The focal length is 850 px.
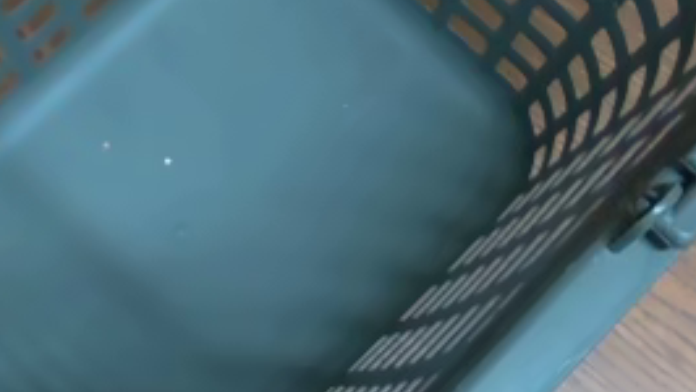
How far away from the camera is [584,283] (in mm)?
168

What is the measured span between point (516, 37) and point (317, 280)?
0.505ft

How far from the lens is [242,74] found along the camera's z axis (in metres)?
0.466

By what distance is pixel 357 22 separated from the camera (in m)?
0.481

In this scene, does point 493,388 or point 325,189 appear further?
point 325,189

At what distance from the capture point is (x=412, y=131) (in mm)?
466

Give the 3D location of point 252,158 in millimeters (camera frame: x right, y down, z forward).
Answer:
(-51, -20, 453)

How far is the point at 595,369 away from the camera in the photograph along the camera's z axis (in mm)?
477

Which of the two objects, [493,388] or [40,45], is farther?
[40,45]

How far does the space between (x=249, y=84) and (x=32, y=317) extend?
0.168 meters

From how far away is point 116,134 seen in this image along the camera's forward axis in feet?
1.470

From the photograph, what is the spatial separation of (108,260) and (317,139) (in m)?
0.127

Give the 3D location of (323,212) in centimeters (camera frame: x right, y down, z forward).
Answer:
(-1.4, 0.9, 44.9)

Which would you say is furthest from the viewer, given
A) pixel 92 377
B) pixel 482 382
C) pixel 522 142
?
pixel 522 142

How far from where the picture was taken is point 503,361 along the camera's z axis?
0.163 metres

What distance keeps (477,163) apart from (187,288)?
0.166m

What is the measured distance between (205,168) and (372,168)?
3.48 inches

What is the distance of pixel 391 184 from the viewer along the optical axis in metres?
0.456

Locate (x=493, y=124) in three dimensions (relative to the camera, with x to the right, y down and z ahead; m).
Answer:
(0.076, -0.037, 0.470)

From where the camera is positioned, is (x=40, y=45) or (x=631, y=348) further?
(x=631, y=348)

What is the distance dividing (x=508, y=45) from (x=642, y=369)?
0.193 metres

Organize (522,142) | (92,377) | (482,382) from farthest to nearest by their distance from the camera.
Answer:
(522,142), (92,377), (482,382)

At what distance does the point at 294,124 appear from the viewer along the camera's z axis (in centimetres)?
46.1
